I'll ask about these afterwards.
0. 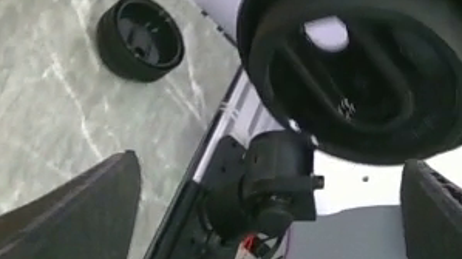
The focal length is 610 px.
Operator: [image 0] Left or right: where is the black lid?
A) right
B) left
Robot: B
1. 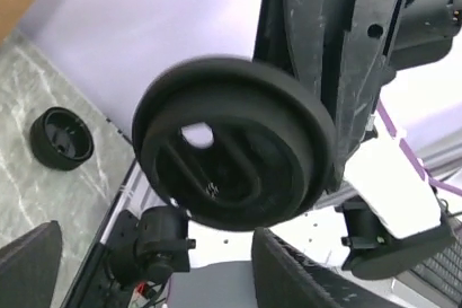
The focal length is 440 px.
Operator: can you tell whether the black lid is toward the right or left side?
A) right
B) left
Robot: B
